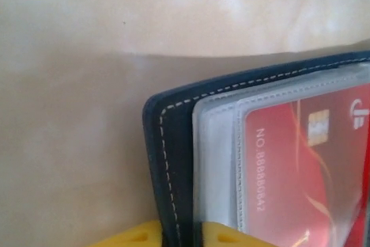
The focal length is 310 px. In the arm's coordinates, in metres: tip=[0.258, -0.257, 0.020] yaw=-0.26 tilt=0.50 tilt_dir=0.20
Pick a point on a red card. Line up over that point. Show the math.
Red card: pixel (305, 169)
Going straight down, the gripper lands at: (184, 237)
Gap right in the picture ≈ 0.040 m
Gap up in the picture ≈ 0.017 m
Picture right, in the arm's axes = (cos(yaw), sin(yaw)) = (cos(-0.26), sin(-0.26)) = (0.966, -0.257)
Picture up, in the arm's axes = (-sin(yaw), cos(yaw)) = (0.257, 0.966)
Move = gap right · picture right + gap up · picture up = 0.040 · (0.966, -0.257) + 0.017 · (0.257, 0.966) = (0.043, 0.006) m
New position = tip + move = (0.258, -0.257) + (0.043, 0.006) = (0.301, -0.251) m
Distance to move = √(0.043² + 0.006²) = 0.043 m
Lined up before the move (within 0.02 m)? 0.043 ≥ 0.02, so no
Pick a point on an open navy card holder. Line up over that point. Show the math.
Open navy card holder: pixel (168, 161)
Going straight down, the gripper lands at: (184, 237)
Gap right in the picture ≈ -0.006 m
Gap up in the picture ≈ 0.026 m
Picture right, in the arm's axes = (cos(yaw), sin(yaw)) = (cos(-0.26), sin(-0.26)) = (0.966, -0.257)
Picture up, in the arm's axes = (-sin(yaw), cos(yaw)) = (0.257, 0.966)
Move = gap right · picture right + gap up · picture up = -0.006 · (0.966, -0.257) + 0.026 · (0.257, 0.966) = (0.001, 0.027) m
New position = tip + move = (0.258, -0.257) + (0.001, 0.027) = (0.259, -0.230) m
Distance to move = √(0.001² + 0.027²) = 0.027 m
Lined up before the move (within 0.02 m)? 0.027 ≥ 0.02, so no
